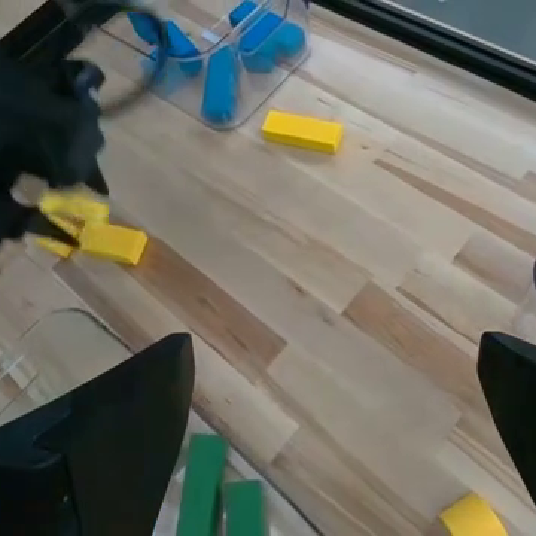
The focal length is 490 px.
**Question:** If the photo were cut along a vertical line running between the green block near x=206, y=447 and the small yellow block near x=289, y=128, which piece would hold the green block near x=206, y=447, the right or left one?
**Answer:** left

**Question:** Trimming the picture from its left side, which would disappear sooner: the green block near x=206, y=447 or the small yellow block near x=289, y=128?
**Answer:** the green block

